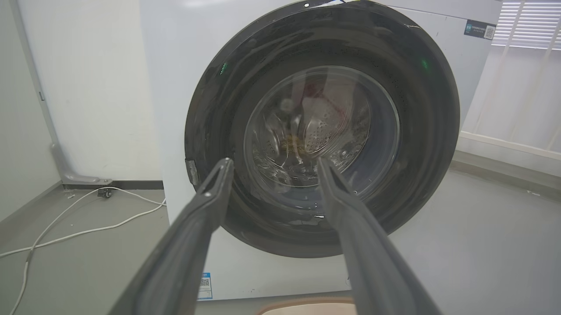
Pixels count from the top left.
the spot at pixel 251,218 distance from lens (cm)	46.8
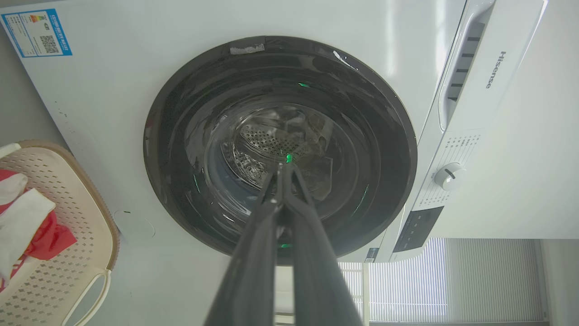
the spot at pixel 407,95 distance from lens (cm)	36.7
